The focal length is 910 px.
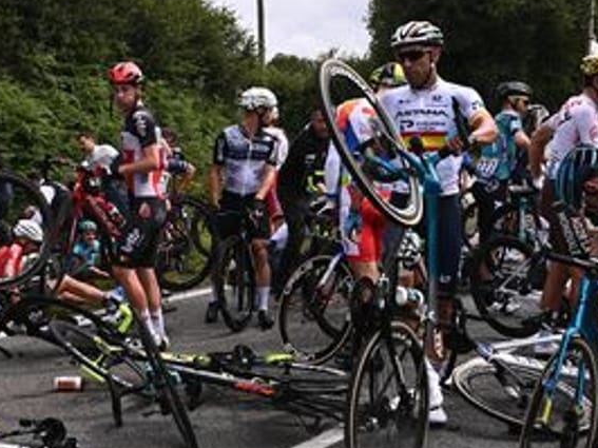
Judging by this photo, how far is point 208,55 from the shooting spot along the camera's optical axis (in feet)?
93.9

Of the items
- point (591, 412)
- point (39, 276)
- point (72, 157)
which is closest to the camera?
point (591, 412)

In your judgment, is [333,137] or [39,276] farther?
[39,276]

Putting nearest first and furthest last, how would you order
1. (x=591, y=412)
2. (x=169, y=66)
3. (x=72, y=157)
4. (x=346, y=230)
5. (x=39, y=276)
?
1. (x=591, y=412)
2. (x=346, y=230)
3. (x=39, y=276)
4. (x=72, y=157)
5. (x=169, y=66)

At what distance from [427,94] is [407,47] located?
1.13 ft

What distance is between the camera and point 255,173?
8.64 meters

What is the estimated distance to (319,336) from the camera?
307 inches

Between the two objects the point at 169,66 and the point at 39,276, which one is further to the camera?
the point at 169,66

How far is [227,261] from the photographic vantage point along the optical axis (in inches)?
333

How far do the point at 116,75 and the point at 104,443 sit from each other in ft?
10.5

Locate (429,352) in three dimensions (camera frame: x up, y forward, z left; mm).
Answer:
(-748, 5510, -744)

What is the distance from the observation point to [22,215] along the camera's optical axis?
28.7ft

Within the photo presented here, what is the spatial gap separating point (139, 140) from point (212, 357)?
8.18 feet

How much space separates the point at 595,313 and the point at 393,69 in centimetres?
324

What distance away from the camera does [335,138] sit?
417 cm

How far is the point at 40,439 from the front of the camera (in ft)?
16.0

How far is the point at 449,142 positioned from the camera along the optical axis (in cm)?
555

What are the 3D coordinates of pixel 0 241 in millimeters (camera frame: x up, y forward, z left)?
(-162, 7859, 2646)

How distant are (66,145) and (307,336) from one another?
9669 millimetres

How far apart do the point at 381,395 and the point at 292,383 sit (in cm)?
84

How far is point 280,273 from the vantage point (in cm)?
896

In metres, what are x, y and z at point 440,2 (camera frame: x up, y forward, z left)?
(11.01, 46.72, -6.89)
